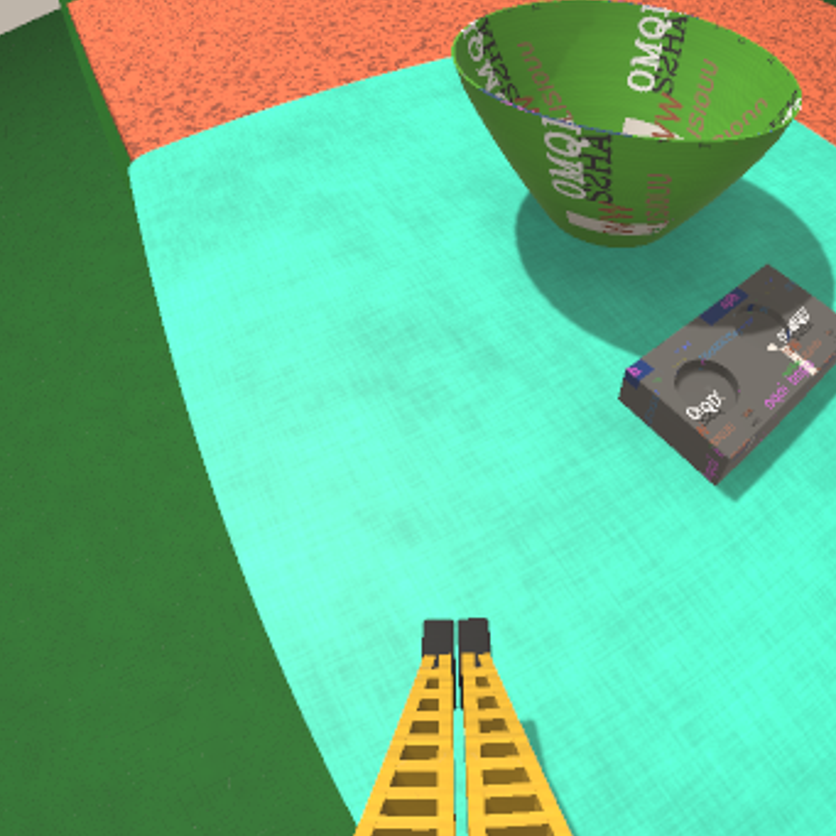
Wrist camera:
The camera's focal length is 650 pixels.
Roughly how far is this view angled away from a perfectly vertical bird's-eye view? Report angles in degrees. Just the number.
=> 36
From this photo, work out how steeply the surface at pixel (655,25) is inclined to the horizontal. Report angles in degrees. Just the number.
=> 71
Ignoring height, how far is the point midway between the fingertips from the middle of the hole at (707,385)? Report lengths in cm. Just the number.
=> 12.0
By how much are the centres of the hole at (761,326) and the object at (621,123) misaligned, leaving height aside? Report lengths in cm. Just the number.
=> 10.5
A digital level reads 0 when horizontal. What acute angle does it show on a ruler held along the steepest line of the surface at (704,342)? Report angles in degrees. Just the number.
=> 0
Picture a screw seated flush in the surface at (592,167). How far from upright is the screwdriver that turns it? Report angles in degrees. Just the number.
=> 66
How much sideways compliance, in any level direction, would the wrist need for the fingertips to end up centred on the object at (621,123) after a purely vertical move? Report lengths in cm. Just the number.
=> 22.2
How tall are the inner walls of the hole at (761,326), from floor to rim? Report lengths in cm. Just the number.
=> 0.4
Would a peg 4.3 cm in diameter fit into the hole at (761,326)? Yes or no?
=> No
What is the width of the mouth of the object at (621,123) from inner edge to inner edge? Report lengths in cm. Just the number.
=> 14.4
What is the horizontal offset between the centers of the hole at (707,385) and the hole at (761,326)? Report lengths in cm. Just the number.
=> 4.0
